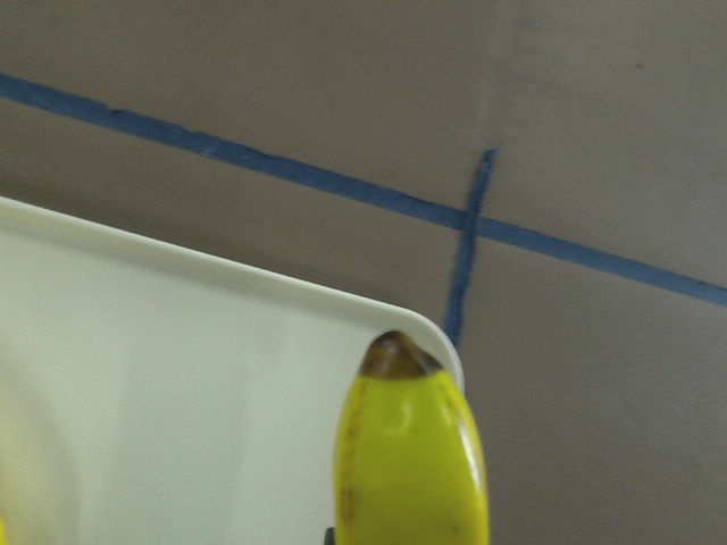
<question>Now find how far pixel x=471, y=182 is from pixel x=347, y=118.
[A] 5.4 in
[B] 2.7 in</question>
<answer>B</answer>
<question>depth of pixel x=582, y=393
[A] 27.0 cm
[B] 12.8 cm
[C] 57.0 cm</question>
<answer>A</answer>
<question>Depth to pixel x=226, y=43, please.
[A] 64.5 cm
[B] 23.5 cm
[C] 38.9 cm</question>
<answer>B</answer>
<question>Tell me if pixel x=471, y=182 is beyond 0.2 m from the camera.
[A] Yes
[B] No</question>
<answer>A</answer>
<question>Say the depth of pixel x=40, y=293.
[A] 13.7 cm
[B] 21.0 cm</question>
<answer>B</answer>
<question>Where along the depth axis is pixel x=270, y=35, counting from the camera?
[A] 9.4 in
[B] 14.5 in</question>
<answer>A</answer>
